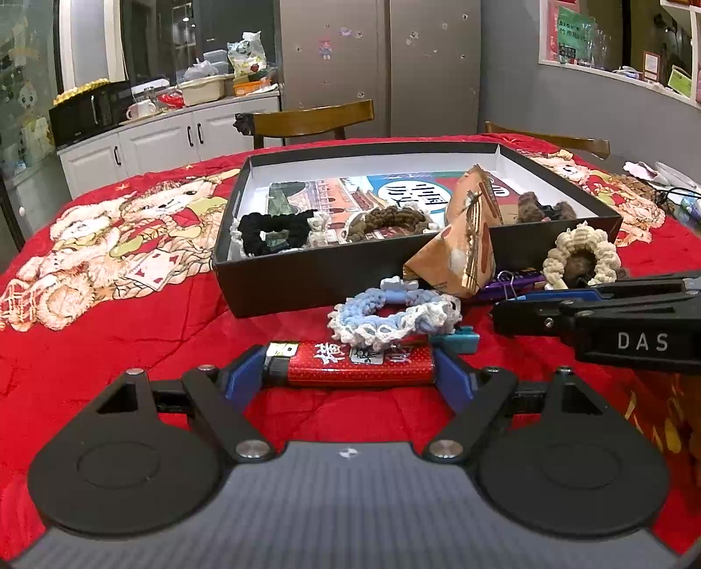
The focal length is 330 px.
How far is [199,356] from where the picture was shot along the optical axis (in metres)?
0.17

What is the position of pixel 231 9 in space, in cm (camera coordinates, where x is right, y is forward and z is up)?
(-72.8, 141.0, 163.3)

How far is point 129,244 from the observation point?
270mm

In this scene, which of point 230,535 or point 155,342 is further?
point 155,342

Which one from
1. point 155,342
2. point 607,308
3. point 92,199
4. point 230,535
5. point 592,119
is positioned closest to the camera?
point 230,535

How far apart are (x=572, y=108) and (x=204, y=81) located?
67.05 inches

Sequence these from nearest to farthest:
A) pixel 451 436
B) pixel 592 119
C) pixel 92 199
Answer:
1. pixel 451 436
2. pixel 92 199
3. pixel 592 119

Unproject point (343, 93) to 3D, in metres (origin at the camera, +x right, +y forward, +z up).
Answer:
(-0.031, 1.206, 0.751)

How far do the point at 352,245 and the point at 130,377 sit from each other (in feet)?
0.41

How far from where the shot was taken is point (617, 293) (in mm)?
138

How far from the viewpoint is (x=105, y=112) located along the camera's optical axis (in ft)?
3.98

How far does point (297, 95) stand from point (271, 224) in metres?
1.18

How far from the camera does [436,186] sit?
13.06 inches

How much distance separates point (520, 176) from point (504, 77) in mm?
1256

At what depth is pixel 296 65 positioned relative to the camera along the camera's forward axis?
43.15 inches

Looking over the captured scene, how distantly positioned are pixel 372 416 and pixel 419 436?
23 mm

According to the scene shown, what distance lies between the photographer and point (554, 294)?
5.78 inches

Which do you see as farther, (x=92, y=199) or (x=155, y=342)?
(x=92, y=199)

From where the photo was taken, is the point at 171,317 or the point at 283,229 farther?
the point at 283,229

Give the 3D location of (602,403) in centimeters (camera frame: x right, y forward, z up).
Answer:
(7.0, 6.5, -3.6)

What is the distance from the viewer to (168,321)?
18.7cm

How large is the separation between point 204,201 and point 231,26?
1924 millimetres

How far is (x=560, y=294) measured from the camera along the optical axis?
0.468 ft
